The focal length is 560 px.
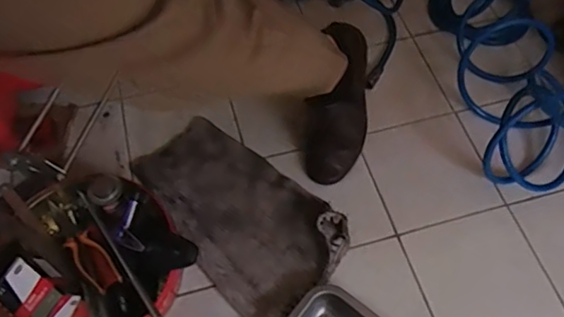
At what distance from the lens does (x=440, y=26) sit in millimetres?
1150

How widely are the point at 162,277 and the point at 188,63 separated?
442 mm

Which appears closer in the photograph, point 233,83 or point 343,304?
point 233,83

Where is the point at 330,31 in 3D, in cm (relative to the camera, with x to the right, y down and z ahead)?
(7.6, -20.0, 86.7)

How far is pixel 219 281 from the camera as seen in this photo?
2.827ft

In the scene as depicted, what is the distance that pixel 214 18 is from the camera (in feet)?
1.485

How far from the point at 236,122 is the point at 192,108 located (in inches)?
3.34

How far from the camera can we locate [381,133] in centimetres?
98.9

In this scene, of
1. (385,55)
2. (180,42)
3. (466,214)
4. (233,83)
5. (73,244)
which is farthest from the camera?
(385,55)

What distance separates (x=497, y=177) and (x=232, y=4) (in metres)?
0.600

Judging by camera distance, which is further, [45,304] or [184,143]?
[184,143]

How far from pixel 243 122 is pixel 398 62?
1.103 ft

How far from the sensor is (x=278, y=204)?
925 mm

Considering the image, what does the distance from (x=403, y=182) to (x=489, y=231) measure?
157 millimetres

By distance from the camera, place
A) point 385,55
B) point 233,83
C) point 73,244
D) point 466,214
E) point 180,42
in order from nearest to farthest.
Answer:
point 180,42 < point 233,83 < point 73,244 < point 466,214 < point 385,55

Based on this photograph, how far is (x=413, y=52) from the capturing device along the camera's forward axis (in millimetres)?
1113

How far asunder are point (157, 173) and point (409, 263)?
1.441 ft

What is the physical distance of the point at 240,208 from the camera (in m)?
0.922

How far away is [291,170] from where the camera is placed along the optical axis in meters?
0.969

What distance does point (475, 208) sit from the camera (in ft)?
3.058

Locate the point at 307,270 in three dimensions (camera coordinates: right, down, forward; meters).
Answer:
(0.040, 0.170, 0.863)

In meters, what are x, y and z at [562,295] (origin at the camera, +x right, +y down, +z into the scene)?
(0.421, 0.204, 0.844)

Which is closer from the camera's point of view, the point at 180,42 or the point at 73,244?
the point at 180,42
